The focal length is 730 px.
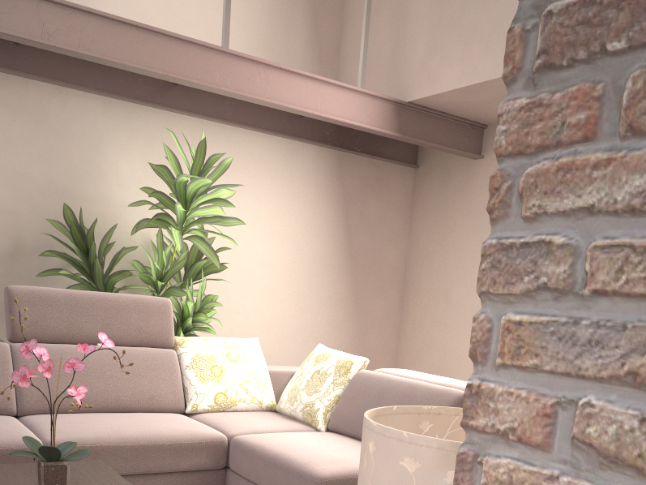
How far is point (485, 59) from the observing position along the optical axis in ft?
14.4

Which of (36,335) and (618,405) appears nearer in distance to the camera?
(618,405)

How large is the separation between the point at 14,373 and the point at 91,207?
9.05 ft

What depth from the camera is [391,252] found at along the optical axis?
19.0ft

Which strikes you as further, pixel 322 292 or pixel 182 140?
pixel 322 292

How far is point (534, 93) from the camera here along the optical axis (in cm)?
83

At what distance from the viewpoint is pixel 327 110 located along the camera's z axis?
466 centimetres

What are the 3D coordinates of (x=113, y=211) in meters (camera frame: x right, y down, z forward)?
(-1.25, -0.16, 4.69)

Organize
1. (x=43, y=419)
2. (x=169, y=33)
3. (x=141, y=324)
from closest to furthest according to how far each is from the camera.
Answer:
1. (x=43, y=419)
2. (x=141, y=324)
3. (x=169, y=33)

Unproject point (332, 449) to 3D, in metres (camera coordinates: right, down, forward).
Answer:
(0.03, 0.84, 2.99)

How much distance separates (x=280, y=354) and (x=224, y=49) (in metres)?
1.97

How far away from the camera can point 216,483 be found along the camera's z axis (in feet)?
10.5

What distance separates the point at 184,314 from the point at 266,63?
141cm

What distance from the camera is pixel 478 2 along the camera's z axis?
14.8 feet

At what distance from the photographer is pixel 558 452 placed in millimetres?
725

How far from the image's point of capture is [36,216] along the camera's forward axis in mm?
4470

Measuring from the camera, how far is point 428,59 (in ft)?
15.8

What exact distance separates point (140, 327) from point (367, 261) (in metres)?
2.28

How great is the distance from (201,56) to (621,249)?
3784 mm

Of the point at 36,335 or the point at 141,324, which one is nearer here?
the point at 36,335

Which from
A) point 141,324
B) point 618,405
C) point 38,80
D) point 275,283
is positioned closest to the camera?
point 618,405

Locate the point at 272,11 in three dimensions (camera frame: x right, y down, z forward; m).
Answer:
(-0.31, -1.42, 5.41)

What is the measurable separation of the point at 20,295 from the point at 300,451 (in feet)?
5.04
